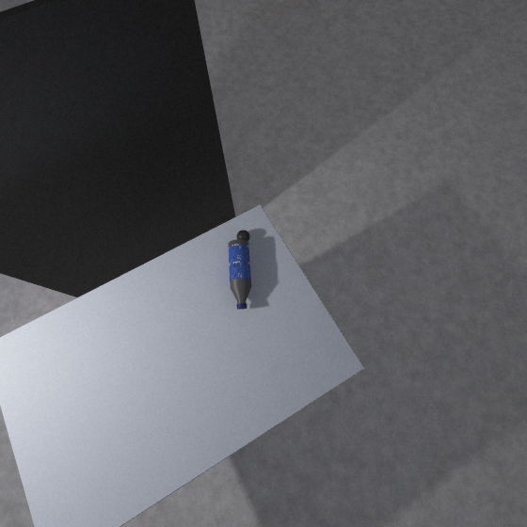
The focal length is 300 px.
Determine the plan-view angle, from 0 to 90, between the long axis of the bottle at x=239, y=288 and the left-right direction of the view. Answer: 86 degrees
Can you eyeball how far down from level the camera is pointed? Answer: 73 degrees
